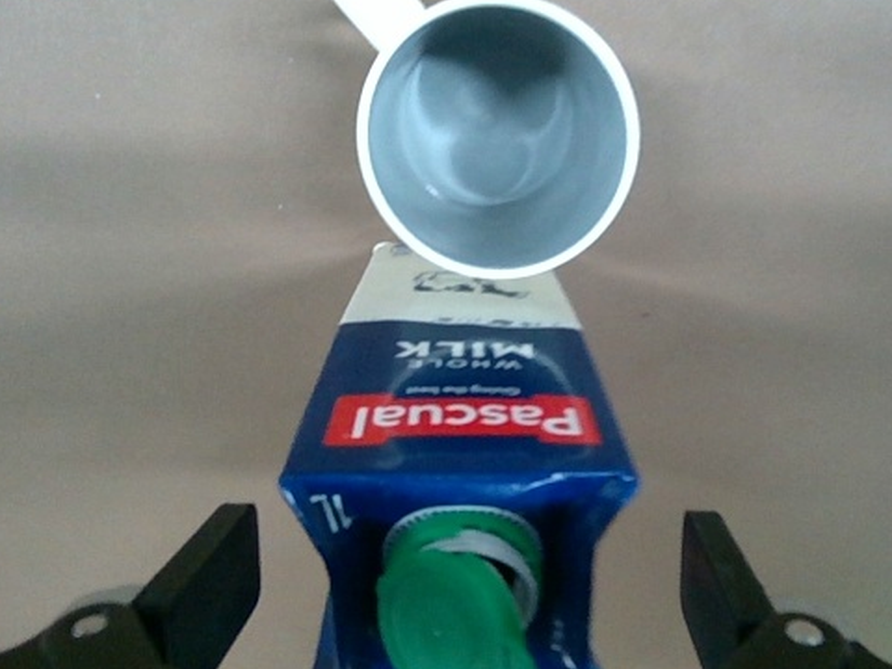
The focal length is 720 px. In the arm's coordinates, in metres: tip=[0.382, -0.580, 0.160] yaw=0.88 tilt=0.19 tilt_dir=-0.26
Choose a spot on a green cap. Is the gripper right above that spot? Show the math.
Green cap: pixel (450, 614)
Going straight down, the gripper lands at: (471, 549)
Offset right in the image ≈ -0.004 m
Offset up in the image ≈ 0.012 m (measured in the arm's xy plane; from this camera angle, the point appears below the landing spot)
Image right, in the arm's axes = (cos(yaw), sin(yaw)) = (cos(0.88), sin(0.88)) = (0.637, 0.771)
Image up, in the arm's axes = (-sin(yaw), cos(yaw)) = (-0.771, 0.637)
Move = offset right * image right + offset up * image up = -0.004 * (0.637, 0.771) + 0.012 * (-0.771, 0.637) = (-0.012, 0.005) m
Goal = tip + move = (0.382, -0.580) + (-0.012, 0.005) = (0.370, -0.575) m
Distance to move = sqrt((-0.012)^2 + 0.005^2) = 0.013 m
Lined up (within 0.02 m)? 0.013 < 0.02, so yes
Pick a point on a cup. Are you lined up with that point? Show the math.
Cup: pixel (497, 103)
Going straight down, the gripper lands at: (471, 549)
Offset right in the image ≈ 0.017 m
Offset up in the image ≈ 0.096 m
Image right, in the arm's axes = (cos(yaw), sin(yaw)) = (cos(0.88), sin(0.88)) = (0.637, 0.771)
Image up, in the arm's axes = (-sin(yaw), cos(yaw)) = (-0.771, 0.637)
Move = offset right * image right + offset up * image up = 0.017 * (0.637, 0.771) + 0.096 * (-0.771, 0.637) = (-0.063, 0.074) m
Goal = tip + move = (0.382, -0.580) + (-0.063, 0.074) = (0.319, -0.506) m
Distance to move = sqrt((-0.063)^2 + 0.074^2) = 0.097 m
Lined up (within 0.02 m)? 0.097 >= 0.02, so no
